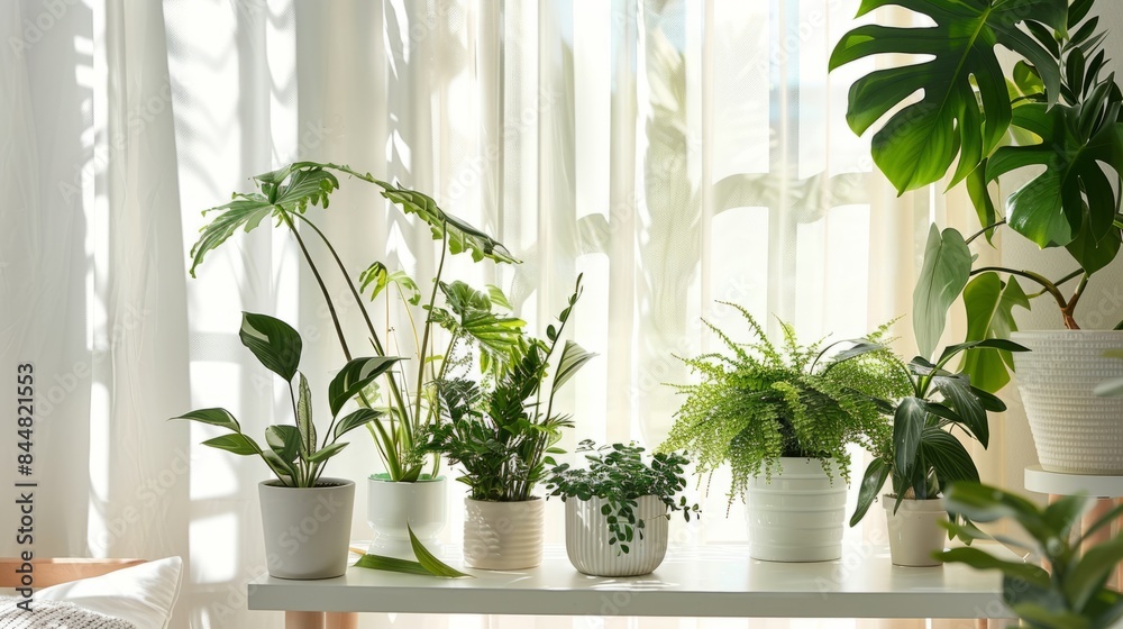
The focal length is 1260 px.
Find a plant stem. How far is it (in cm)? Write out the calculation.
Position in the image: (366, 320)
Edges: (306, 217), (400, 453)
Size in pixels = √((400 - 306)² + (453 - 217)²) = 254 px
Physical size ≈ 38.2 cm
Distance from the camera = focal length × physical size / size in pixels = 1260 × 38.2 / 254 = 189.5 cm
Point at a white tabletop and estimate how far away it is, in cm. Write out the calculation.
Position in the image: (658, 590)
Edges: (248, 601), (995, 584)
Size in pixels = √((995 - 248)² + (601 - 584)²) = 747 px
Physical size ≈ 103.0 cm
Distance from the camera = focal length × physical size / size in pixels = 1260 × 103.0 / 747 = 173.7 cm
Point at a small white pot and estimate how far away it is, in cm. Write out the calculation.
Position in the image: (599, 536)
Edges: (565, 536), (666, 540)
Size in pixels = √((666 - 565)² + (540 - 536)²) = 101 px
Physical size ≈ 14.4 cm
Distance from the camera = focal length × physical size / size in pixels = 1260 × 14.4 / 101 = 179.6 cm
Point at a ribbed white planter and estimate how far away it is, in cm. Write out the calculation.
Position in the image: (796, 512)
Edges: (767, 561), (831, 461)
Size in pixels = √((831 - 767)² + (561 - 461)²) = 119 px
Physical size ≈ 17.4 cm
Distance from the camera = focal length × physical size / size in pixels = 1260 × 17.4 / 119 = 184.2 cm
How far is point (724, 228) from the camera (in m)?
2.148
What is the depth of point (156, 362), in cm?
208.7
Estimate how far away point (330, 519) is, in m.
1.754
